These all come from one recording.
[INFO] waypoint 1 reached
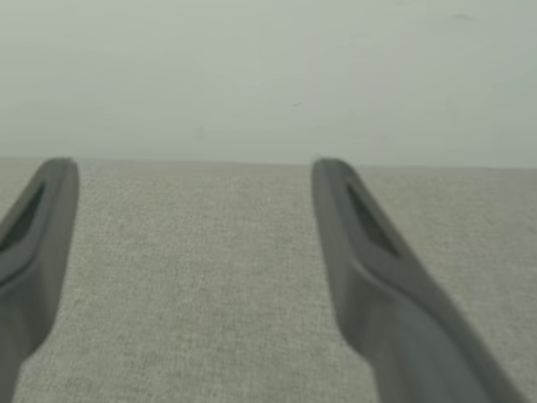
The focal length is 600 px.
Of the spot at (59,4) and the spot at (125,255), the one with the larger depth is the spot at (59,4).
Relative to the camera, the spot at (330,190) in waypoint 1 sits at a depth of 97 mm.
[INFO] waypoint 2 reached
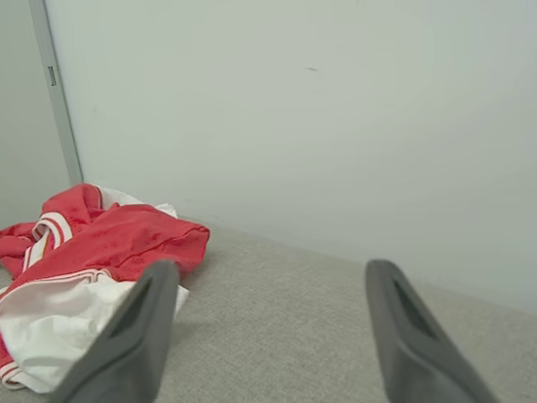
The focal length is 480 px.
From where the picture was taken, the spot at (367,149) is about 615 mm away.
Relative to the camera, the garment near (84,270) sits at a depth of 347 mm.
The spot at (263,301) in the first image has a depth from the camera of 323 mm.
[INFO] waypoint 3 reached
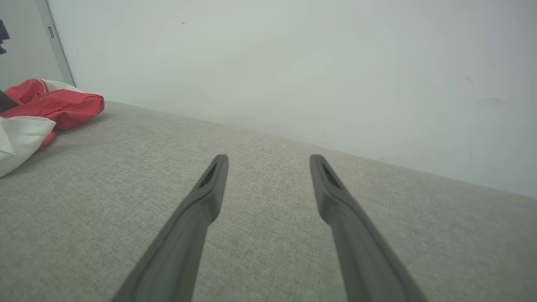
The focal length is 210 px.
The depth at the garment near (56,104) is 285 mm.
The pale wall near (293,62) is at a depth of 435 mm.
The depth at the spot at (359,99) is 415 mm.
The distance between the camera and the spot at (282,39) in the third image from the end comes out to 619 mm.
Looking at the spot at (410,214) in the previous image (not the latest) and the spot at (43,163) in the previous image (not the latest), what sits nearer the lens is the spot at (410,214) in the previous image (not the latest).
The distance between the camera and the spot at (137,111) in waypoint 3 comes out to 387 mm.
